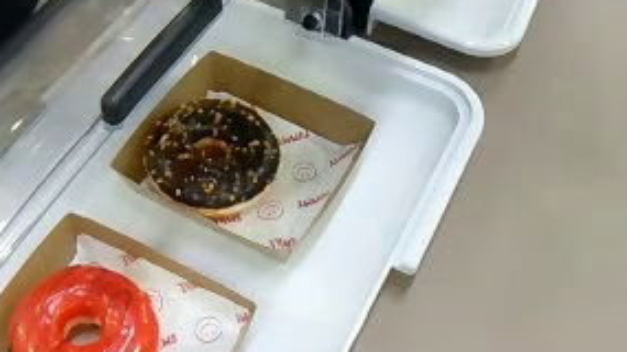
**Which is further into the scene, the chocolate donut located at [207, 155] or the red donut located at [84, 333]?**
That would be the chocolate donut.

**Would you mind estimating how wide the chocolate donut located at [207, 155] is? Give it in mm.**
About 92 mm, judging by the image.

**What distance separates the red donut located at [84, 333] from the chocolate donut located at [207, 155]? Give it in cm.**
My estimate is 14.9 cm.

